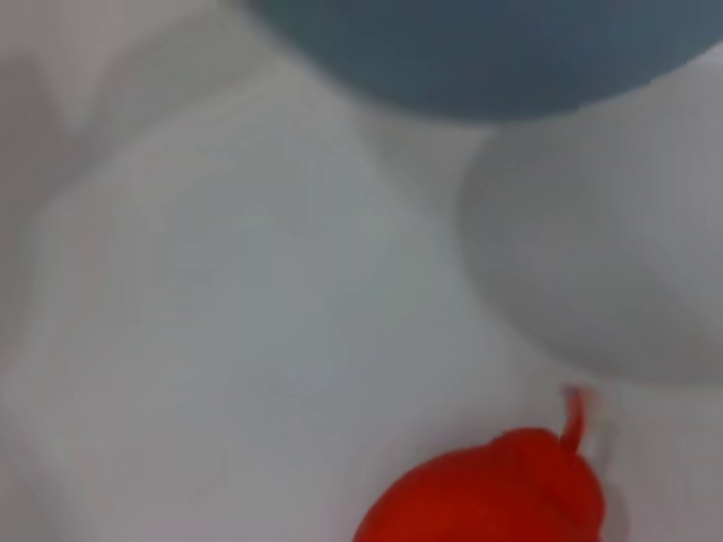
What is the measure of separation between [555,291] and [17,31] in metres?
0.315

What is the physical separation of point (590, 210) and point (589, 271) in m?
0.027

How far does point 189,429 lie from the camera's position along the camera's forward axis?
241mm

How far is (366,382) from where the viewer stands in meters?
0.238

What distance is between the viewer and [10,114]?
33.8cm

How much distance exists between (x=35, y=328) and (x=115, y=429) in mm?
60

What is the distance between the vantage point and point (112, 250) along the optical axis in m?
0.286

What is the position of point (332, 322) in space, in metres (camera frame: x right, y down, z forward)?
(-0.014, 0.018, 0.252)

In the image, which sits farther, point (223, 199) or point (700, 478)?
point (223, 199)

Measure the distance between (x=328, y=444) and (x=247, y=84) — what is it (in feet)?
0.585

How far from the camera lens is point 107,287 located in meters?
0.277

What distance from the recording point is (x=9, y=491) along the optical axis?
241mm

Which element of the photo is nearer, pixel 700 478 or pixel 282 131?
pixel 700 478

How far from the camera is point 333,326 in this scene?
0.251m

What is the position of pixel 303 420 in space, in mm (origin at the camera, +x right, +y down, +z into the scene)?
(-23, 51, 235)

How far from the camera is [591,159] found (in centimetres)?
27.0

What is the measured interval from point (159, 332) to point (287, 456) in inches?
2.88

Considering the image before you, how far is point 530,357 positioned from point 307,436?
0.080m

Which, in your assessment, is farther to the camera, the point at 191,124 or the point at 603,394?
the point at 191,124

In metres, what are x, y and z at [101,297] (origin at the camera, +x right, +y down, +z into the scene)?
(-0.107, 0.010, 0.275)

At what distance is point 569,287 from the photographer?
24.4 centimetres
